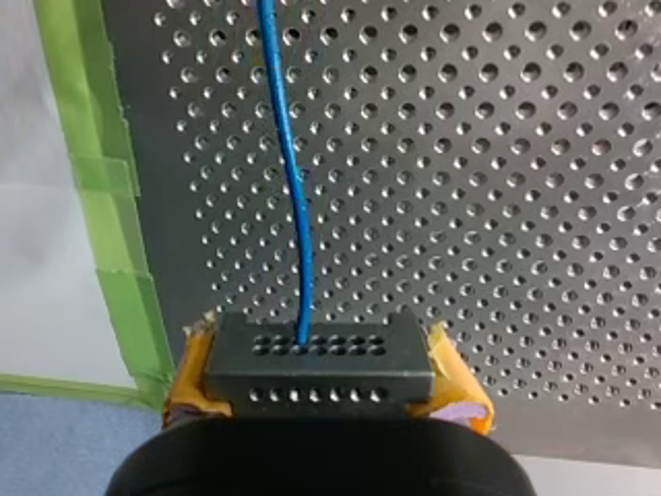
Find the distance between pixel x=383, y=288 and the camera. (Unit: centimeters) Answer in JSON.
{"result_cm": 40.9}
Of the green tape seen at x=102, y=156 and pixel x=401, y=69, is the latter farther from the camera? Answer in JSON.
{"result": false}
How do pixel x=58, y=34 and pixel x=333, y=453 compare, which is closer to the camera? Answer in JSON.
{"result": "pixel x=333, y=453"}
